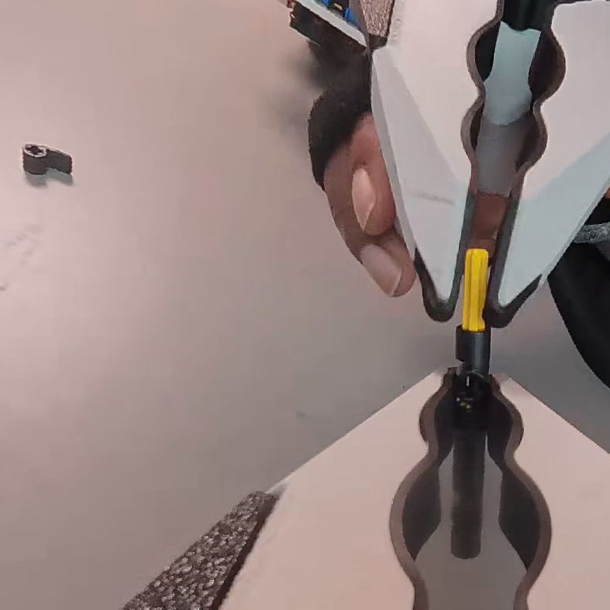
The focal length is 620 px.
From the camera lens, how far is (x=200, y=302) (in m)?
0.261

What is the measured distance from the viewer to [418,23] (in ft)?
0.528

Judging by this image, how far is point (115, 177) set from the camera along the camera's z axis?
0.971 feet

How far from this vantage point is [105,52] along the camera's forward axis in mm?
355
